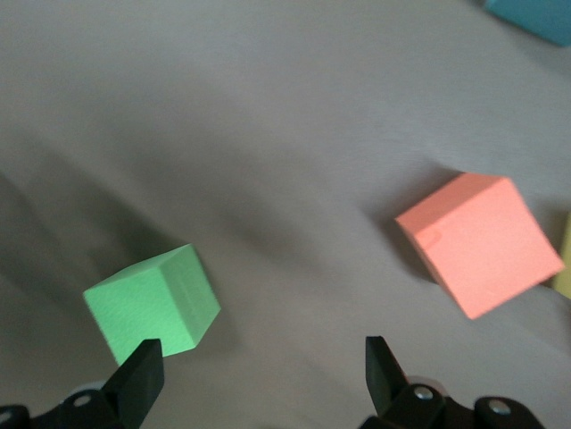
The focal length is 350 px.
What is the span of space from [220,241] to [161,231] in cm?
4.9

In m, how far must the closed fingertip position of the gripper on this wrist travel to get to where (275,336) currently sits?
0.122

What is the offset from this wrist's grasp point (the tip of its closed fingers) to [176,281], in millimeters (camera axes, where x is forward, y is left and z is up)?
(66, 63, 16)

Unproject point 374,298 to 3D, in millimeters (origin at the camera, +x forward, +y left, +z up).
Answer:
(266, -67, -64)

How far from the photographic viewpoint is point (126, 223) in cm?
27.7

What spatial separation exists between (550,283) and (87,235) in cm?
35.9

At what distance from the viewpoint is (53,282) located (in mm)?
293

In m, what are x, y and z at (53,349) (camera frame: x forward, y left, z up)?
(0.305, 0.208, -0.119)

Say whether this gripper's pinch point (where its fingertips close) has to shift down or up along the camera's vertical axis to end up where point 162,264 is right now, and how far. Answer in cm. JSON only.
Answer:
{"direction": "up", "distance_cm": 2.9}

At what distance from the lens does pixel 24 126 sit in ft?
0.891

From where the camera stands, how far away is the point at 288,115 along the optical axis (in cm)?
24.9

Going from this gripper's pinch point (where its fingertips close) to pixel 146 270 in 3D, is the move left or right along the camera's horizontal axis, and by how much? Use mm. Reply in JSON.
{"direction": "left", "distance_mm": 78}

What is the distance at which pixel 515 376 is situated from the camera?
26.4 centimetres

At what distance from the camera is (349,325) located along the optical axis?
271 mm

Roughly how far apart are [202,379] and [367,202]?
8.00 inches

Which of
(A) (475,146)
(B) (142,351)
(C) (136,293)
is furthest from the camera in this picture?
(A) (475,146)

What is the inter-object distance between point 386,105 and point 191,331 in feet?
0.663

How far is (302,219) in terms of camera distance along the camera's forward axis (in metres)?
0.261

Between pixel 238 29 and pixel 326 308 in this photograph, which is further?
pixel 326 308

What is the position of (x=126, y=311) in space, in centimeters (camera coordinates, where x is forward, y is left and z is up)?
(22.2, 10.4, -6.2)

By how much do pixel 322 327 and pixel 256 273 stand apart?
68mm

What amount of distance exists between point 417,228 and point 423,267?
66mm

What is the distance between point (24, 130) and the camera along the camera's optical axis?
272 millimetres

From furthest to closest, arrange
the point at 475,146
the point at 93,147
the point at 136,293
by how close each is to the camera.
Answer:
1. the point at 93,147
2. the point at 475,146
3. the point at 136,293

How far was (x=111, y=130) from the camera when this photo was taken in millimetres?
265

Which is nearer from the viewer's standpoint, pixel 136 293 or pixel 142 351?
pixel 142 351

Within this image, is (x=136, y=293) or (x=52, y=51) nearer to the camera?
(x=136, y=293)
